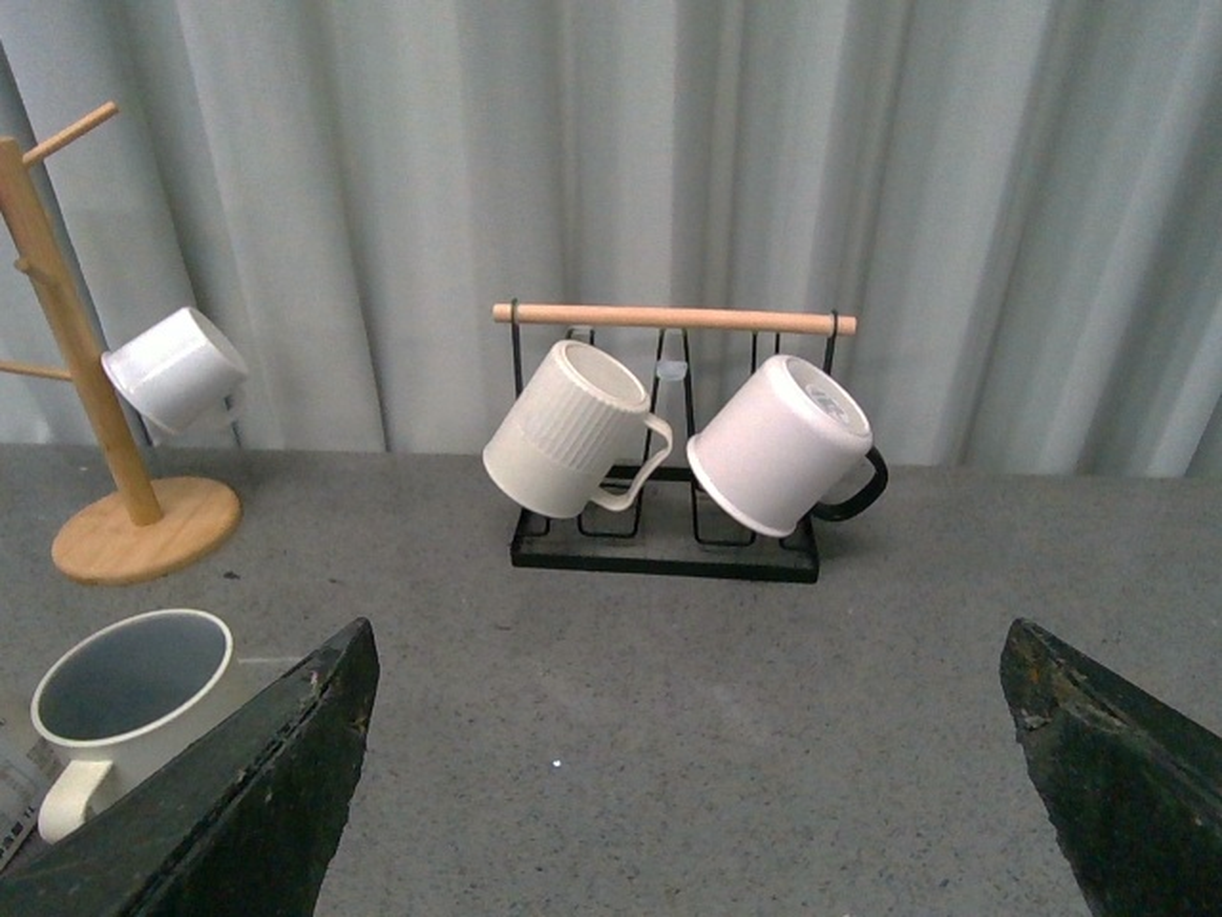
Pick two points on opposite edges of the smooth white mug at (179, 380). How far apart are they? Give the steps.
Real size ≈ 8.1 cm
Edges: (133, 408), (235, 347)
Size in pixels = √((235 - 133)² + (408 - 347)²) = 119 px
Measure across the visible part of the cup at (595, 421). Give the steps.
Real size ≈ 11.2 cm
Edges: (537, 510), (629, 372)
Size in pixels = √((629 - 537)² + (510 - 372)²) = 166 px
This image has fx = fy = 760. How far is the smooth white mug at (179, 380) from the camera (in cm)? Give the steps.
Depth = focal length × real size / size in pixels = 760 × 8.1 / 119 = 51.7 cm
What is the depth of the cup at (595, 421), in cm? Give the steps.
Depth = focal length × real size / size in pixels = 760 × 11.2 / 166 = 51.3 cm
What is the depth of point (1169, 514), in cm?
62.3
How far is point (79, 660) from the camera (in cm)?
35.6
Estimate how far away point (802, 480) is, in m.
0.47
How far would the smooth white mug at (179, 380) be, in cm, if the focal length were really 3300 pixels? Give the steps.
Depth = focal length × real size / size in pixels = 3300 × 8.1 / 119 = 224.6 cm
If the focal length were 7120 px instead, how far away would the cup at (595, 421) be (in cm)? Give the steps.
Depth = focal length × real size / size in pixels = 7120 × 11.2 / 166 = 480.4 cm
